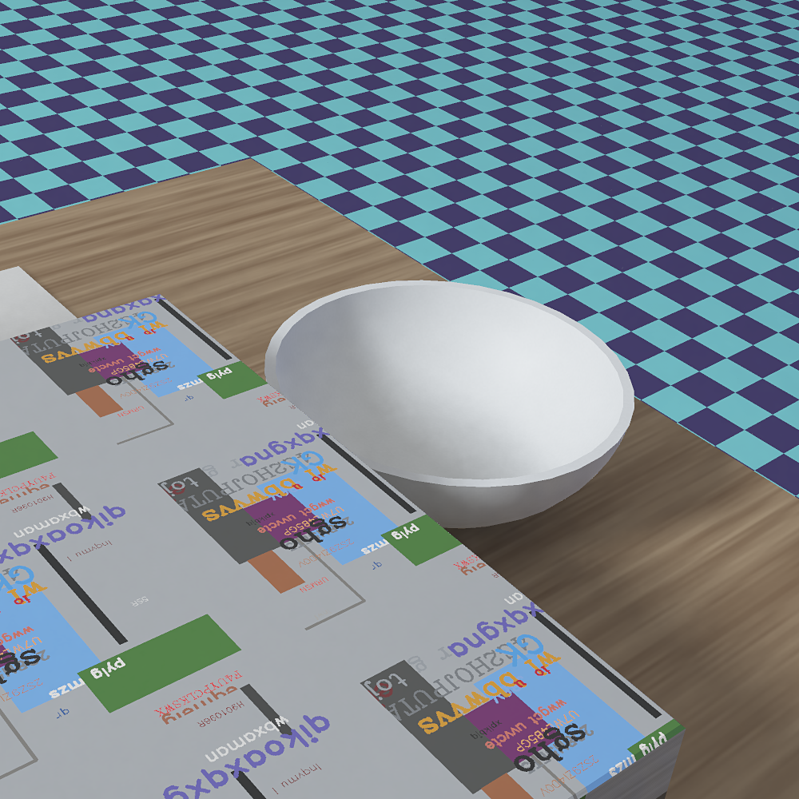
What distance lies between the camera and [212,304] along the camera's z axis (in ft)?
1.534

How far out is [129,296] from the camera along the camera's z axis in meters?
0.467

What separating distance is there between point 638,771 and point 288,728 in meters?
0.064

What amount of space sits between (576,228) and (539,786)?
75.92 inches

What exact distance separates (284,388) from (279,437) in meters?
0.071

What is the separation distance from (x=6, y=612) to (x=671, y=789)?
151 millimetres

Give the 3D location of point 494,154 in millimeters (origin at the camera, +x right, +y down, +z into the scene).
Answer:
(159, -408, 2325)

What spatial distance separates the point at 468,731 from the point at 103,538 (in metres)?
0.086

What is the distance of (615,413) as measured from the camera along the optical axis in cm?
38.4

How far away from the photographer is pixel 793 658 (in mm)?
352

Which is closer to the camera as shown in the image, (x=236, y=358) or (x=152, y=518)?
(x=152, y=518)

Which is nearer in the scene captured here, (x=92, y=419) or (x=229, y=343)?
(x=92, y=419)

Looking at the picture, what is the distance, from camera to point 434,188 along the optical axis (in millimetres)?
2195

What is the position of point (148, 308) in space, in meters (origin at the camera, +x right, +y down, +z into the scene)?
(-0.065, -0.023, 0.359)

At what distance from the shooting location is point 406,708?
253 mm

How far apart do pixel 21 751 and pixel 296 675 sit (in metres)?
0.050

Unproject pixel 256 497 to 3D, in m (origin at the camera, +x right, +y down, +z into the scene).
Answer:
(-0.031, 0.021, 0.299)

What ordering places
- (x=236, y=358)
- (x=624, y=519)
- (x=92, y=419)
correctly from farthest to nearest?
(x=624, y=519)
(x=236, y=358)
(x=92, y=419)

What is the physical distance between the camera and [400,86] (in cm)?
253.4

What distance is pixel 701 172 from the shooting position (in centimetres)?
234.2

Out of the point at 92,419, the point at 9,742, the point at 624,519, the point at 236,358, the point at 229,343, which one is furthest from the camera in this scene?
the point at 229,343

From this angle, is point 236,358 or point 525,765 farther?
point 236,358

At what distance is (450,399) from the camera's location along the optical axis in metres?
0.423
